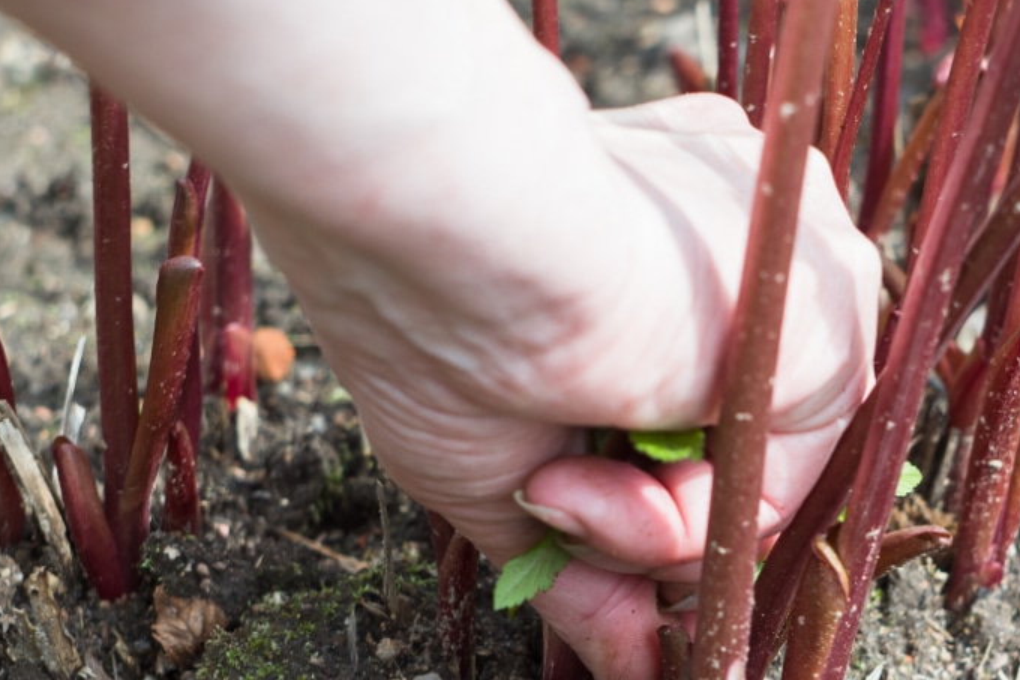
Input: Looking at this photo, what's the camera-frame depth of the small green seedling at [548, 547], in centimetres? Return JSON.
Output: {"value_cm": 42.6}
